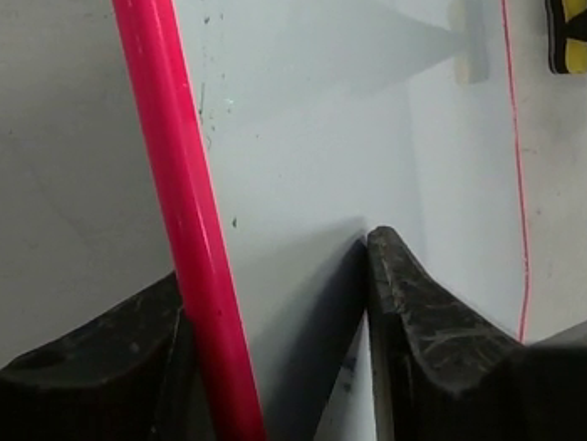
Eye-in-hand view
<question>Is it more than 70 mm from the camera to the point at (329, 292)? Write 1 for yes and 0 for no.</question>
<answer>1</answer>
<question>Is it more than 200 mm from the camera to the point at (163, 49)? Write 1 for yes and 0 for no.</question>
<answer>0</answer>
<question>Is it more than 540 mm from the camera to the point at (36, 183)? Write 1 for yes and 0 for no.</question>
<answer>0</answer>
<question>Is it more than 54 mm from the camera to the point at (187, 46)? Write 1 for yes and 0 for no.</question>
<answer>1</answer>
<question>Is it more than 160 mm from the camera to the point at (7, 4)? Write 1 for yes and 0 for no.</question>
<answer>1</answer>
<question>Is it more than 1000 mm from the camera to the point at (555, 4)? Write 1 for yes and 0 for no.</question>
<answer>0</answer>
